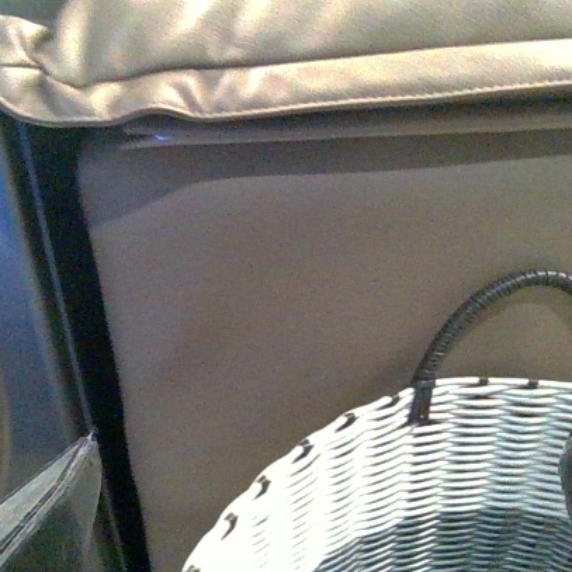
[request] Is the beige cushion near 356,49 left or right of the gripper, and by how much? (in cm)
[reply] 3.5 cm right
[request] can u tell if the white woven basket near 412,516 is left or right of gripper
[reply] right
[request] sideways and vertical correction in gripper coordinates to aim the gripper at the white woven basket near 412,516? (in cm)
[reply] 9.8 cm right, 27.0 cm down
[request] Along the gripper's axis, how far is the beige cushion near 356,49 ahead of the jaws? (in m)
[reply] 0.250 m
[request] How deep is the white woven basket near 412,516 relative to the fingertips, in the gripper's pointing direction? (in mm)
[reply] 220 mm
